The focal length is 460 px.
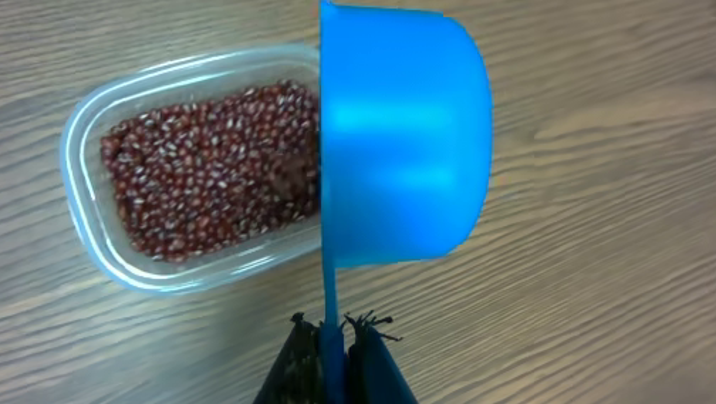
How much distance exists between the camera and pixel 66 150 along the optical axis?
22.1 centimetres

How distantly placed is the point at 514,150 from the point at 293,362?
0.35 m

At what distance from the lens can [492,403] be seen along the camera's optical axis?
369 millimetres

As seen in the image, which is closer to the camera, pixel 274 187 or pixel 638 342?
pixel 274 187

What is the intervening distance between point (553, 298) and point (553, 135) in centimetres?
13.7

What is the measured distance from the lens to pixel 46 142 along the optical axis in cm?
28.2

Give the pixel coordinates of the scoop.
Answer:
(404, 140)

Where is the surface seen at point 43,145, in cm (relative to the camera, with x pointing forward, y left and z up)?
(28.1, 19.7, 3.5)

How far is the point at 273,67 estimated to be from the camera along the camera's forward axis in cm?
26.3

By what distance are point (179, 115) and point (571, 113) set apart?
32.5 centimetres

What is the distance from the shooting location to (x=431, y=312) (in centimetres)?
35.6

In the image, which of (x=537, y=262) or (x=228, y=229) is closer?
(x=228, y=229)

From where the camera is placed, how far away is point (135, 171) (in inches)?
10.00

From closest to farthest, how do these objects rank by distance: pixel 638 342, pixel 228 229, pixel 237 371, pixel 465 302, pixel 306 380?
pixel 306 380 → pixel 228 229 → pixel 237 371 → pixel 465 302 → pixel 638 342

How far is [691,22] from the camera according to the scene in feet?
1.49

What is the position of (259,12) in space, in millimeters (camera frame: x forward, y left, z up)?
(325, 71, 137)

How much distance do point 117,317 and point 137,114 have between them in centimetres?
13.1

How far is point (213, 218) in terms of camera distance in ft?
0.87
